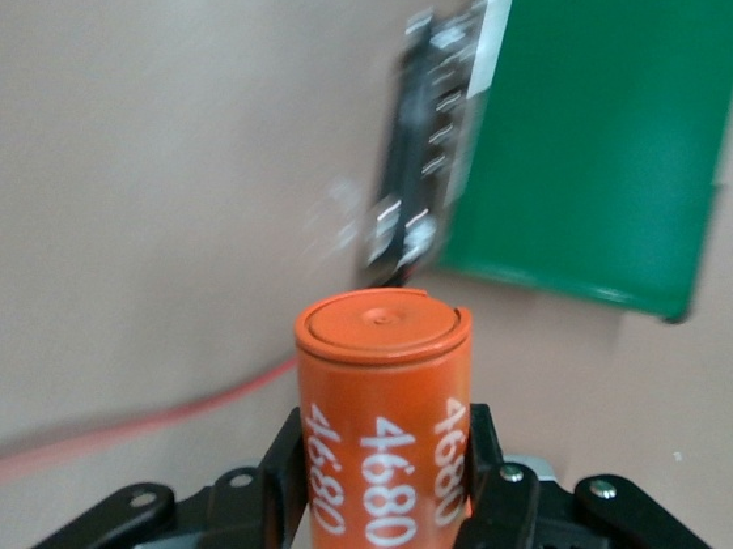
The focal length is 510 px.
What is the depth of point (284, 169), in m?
0.265
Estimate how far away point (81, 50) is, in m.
0.232
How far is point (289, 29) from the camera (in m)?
0.262
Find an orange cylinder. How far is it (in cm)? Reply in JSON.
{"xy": [385, 353], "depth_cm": 11.3}
